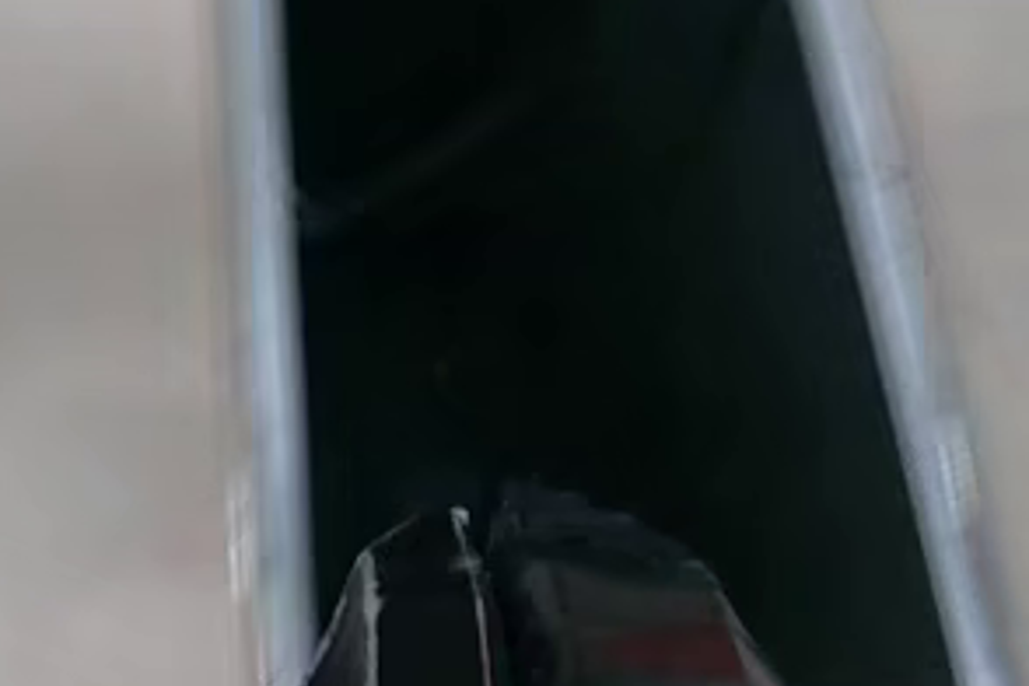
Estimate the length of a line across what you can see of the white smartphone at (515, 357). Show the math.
Actual size ≈ 5.8 cm
Edge pixels: (247, 404), (923, 286)
Size in pixels = √((923 − 247)² + (404 − 286)²) = 686 px
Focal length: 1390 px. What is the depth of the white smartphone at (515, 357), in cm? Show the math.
Depth = focal length × actual size / size in pixels = 1390 × 5.8 / 686 = 11.8 cm
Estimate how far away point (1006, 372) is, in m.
0.11
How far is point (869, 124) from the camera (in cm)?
12.1
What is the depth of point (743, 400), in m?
0.11
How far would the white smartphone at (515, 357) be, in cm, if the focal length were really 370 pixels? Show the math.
Depth = focal length × actual size / size in pixels = 370 × 5.8 / 686 = 3.1 cm
